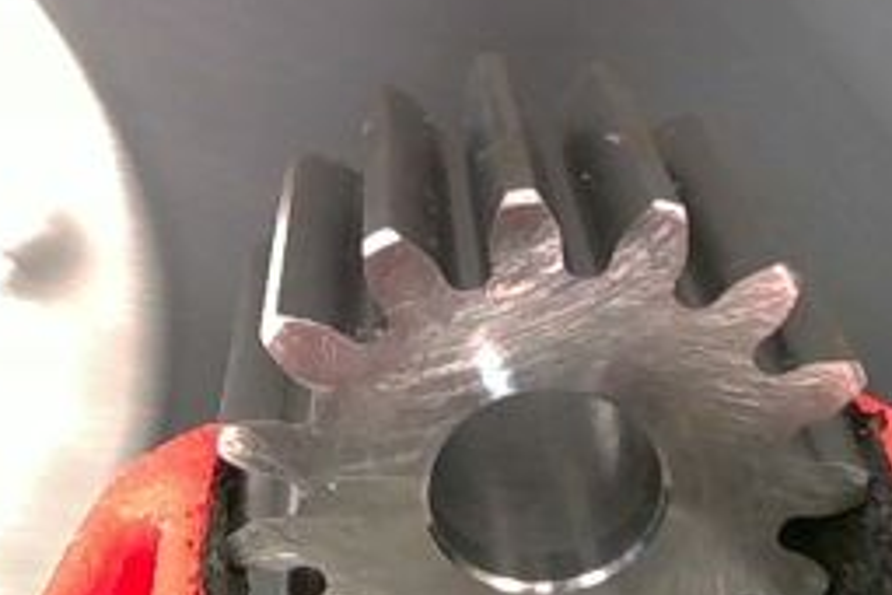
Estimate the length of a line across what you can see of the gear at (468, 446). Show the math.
True span ≈ 3.6 cm
Opposite edges: (287, 568), (758, 252)
Span in the image = √((758 - 287)² + (568 - 252)²) = 567 px
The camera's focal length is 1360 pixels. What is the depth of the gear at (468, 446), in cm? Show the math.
Distance = focal length × true span / span in the image = 1360 × 3.6 / 567 = 8.6 cm
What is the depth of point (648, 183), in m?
0.079
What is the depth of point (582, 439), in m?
0.091
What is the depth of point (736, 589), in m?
0.088
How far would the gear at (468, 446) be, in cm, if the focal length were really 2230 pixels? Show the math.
Distance = focal length × true span / span in the image = 2230 × 3.6 / 567 = 14.2 cm
